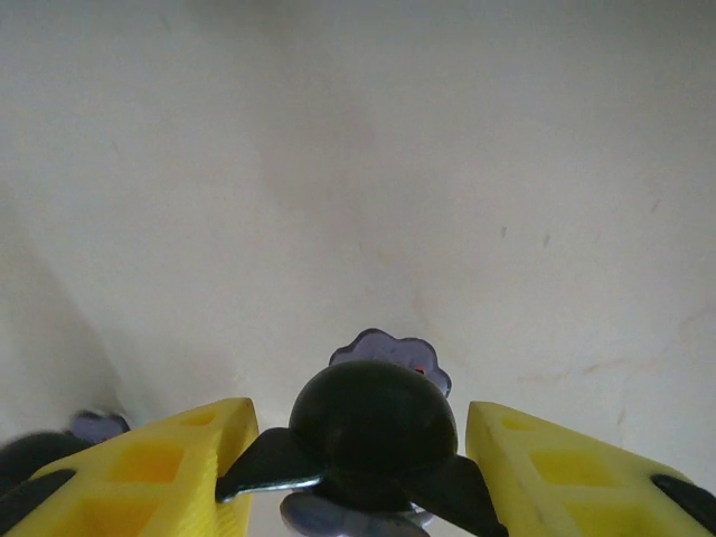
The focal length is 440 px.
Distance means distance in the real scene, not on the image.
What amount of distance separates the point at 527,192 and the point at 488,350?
53 mm

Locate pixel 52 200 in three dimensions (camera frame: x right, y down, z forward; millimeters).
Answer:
(-107, -24, 153)

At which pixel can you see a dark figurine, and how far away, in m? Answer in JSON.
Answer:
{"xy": [375, 412], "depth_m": 0.087}

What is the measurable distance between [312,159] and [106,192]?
73 mm

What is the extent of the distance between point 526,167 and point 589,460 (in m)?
0.092

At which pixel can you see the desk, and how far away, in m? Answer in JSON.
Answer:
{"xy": [336, 168], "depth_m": 0.142}

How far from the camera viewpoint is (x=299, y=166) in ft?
0.469

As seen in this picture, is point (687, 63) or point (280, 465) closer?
point (280, 465)

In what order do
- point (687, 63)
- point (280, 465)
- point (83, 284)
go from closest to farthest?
1. point (280, 465)
2. point (687, 63)
3. point (83, 284)

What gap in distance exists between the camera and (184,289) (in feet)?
0.503

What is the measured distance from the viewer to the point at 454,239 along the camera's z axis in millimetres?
142

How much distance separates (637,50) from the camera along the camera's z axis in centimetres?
12.8

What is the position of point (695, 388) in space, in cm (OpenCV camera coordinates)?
(11.0, 3.9, 14.1)

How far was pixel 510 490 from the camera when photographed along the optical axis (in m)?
0.066

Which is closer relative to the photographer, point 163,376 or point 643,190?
point 643,190

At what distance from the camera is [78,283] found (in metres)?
0.157

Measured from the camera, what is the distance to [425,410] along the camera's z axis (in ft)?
0.286

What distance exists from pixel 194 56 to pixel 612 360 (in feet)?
0.552

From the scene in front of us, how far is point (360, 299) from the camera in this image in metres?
0.148
